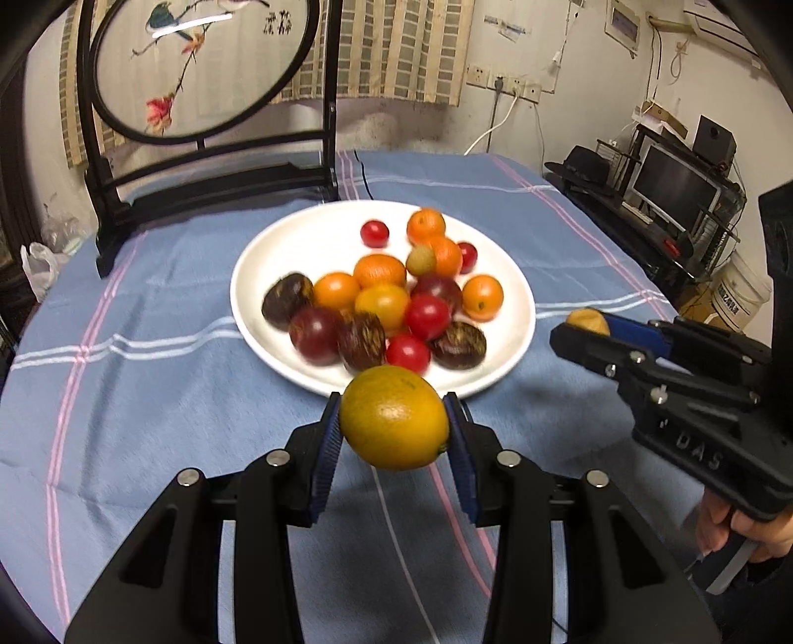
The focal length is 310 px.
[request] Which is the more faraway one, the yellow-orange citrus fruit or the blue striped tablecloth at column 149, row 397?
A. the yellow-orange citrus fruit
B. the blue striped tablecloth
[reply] B
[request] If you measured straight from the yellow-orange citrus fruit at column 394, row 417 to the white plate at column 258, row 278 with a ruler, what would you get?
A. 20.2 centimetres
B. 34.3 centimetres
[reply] A
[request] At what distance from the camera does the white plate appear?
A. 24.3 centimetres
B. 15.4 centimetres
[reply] A
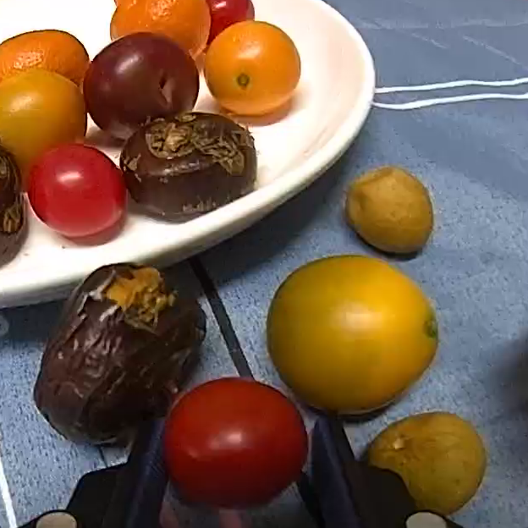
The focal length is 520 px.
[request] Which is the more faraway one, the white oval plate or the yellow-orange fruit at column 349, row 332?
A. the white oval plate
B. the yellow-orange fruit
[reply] A
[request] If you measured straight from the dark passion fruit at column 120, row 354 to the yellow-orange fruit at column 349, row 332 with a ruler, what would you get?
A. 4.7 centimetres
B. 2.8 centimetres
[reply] A
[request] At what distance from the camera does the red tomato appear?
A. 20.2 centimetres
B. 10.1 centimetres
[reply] B
